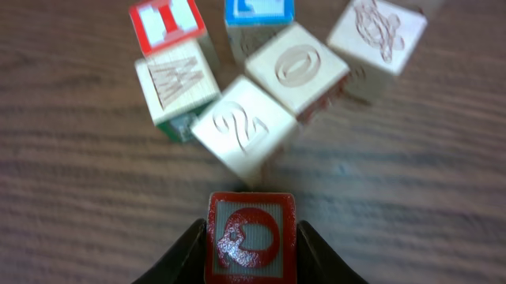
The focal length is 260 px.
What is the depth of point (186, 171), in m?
0.125
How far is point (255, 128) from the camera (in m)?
0.095
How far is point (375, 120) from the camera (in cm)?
12.2
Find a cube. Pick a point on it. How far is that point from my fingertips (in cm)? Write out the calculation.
Where the fingertips would meet: at (250, 234), depth ~ 9.5 cm
Cube: at (373, 39), depth ~ 10.1 cm
Forward = object depth - fingertip depth = 10.1 - 9.5 = 0.6 cm
Right of the fingertips ~ 4.9 cm
Down from the fingertips ~ -7.5 cm
Distance = sqrt(forward**2 + right**2 + down**2) = sqrt(0.6**2 + 4.9**2 + (-7.5)**2) = 9.0 cm
